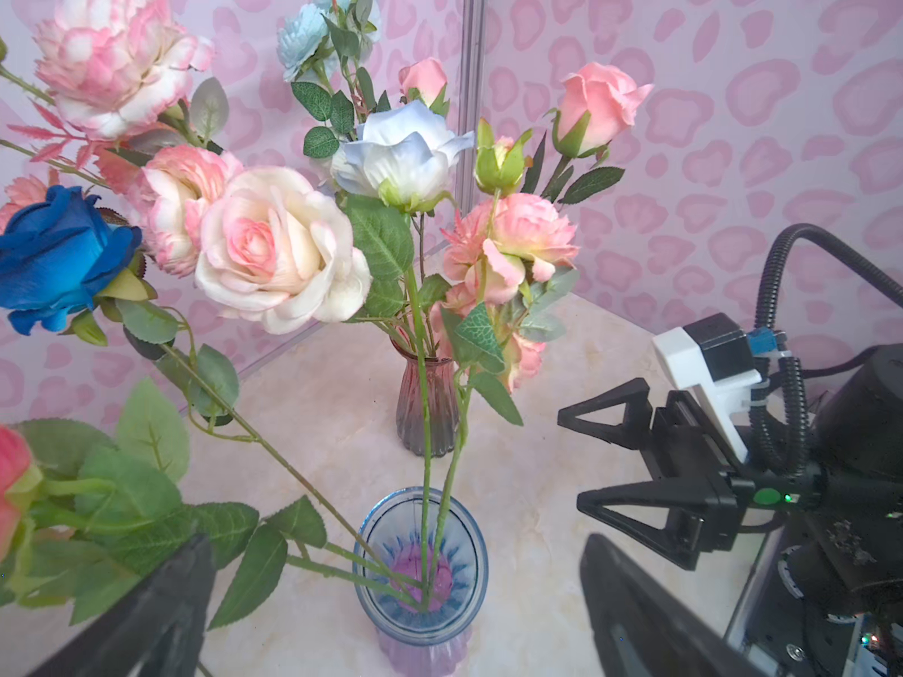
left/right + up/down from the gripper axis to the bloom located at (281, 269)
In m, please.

It's 0.053 m left and 0.035 m up in the gripper's frame.

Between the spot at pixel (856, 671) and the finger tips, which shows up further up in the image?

The finger tips are further up in the image.

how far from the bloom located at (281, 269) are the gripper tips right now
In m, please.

Around 0.124 m to the bloom located at (281, 269).

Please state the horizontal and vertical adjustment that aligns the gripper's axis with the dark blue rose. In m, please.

Roughly 0.147 m left and 0.043 m up.

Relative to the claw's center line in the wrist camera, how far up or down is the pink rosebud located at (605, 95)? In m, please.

It's 0.110 m up.

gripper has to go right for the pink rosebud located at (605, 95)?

yes

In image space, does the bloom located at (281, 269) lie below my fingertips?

No.

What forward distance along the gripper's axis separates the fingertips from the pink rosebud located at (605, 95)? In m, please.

0.247 m ahead.

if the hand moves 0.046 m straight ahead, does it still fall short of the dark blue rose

yes

